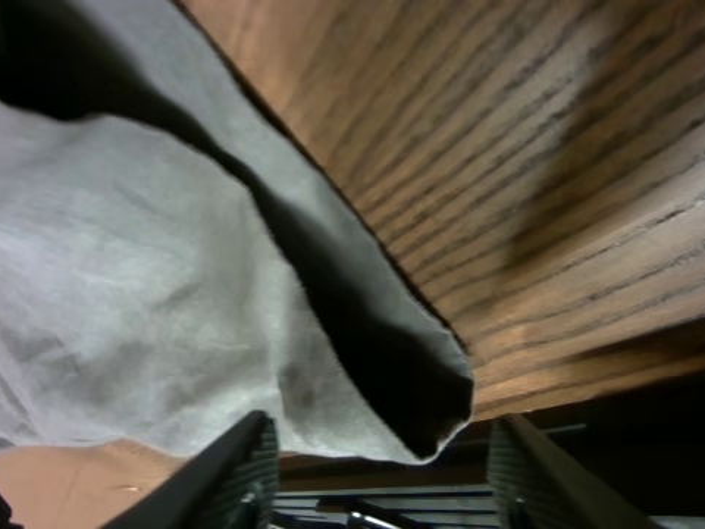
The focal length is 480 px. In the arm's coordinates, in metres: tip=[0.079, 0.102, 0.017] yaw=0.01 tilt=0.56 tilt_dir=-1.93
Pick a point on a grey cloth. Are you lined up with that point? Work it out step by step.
Grey cloth: pixel (162, 291)
Spot straight below the gripper: (408, 321)
Error right in the image ≈ -0.060 m
Error up in the image ≈ 0.000 m
Image right, in the arm's axes = (cos(yaw), sin(yaw)) = (cos(0.01), sin(0.01)) = (1.000, 0.010)
Image up, in the arm's axes = (-sin(yaw), cos(yaw)) = (-0.010, 1.000)
Move = error right × image right + error up × image up = -0.060 × (1.000, 0.010) + 0.000 × (-0.010, 1.000) = (-0.060, -0.001) m
Goal = tip + move = (0.079, 0.102) + (-0.060, -0.001) = (0.019, 0.101) m
Length of the move = √((-0.060)² + (-0.001)²) = 0.060 m
Lined up (within 0.02 m)? 0.060 ≥ 0.02, so no
